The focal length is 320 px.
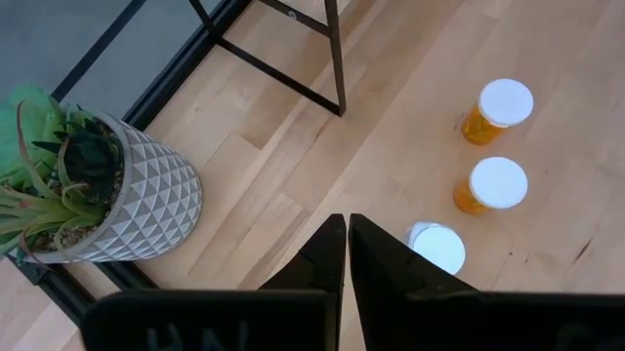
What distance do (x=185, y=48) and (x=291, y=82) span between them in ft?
0.467

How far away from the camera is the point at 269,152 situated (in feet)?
1.199

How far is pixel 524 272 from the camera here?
0.996 ft

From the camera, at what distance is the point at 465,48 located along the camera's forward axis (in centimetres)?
37.5

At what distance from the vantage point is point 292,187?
0.351 metres

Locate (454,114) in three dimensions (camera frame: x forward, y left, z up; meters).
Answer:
(0.354, -0.157, 0.072)

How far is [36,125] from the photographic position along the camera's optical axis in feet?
0.714

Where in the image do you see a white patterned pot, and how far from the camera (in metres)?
(88, 185), 0.234 metres

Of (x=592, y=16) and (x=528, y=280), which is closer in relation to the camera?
(x=528, y=280)

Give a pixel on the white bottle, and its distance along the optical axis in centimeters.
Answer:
(437,248), 24.0 centimeters

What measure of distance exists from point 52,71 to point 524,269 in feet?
4.621

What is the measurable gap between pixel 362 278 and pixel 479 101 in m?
0.268

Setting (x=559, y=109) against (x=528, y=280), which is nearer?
(x=528, y=280)

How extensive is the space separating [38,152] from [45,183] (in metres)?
0.023

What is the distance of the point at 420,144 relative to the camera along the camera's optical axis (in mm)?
349

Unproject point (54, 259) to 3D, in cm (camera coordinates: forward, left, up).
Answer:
(22.8, 19.1, -5.9)

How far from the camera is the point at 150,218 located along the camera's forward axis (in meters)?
0.274

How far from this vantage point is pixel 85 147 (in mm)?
226

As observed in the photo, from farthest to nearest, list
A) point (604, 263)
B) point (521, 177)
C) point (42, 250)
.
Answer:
point (604, 263)
point (521, 177)
point (42, 250)
